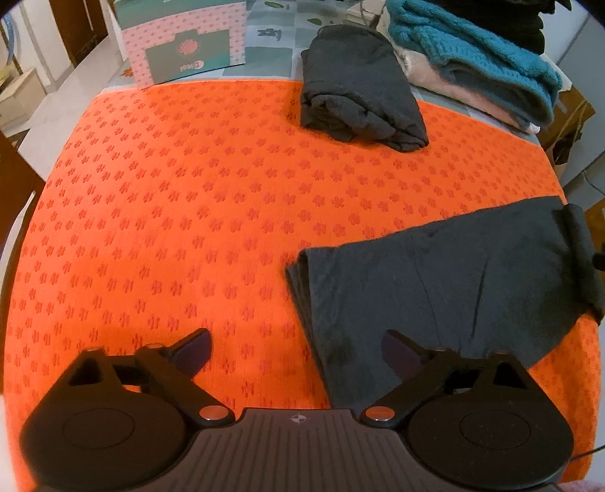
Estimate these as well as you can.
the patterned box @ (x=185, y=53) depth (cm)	27.8
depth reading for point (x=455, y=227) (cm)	24.9
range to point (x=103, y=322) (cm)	19.4
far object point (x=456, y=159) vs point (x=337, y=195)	point (x=456, y=159)
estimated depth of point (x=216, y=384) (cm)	19.0
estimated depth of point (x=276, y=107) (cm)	29.9
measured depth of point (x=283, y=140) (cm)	28.0
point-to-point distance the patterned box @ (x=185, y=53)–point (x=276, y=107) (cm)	15.9
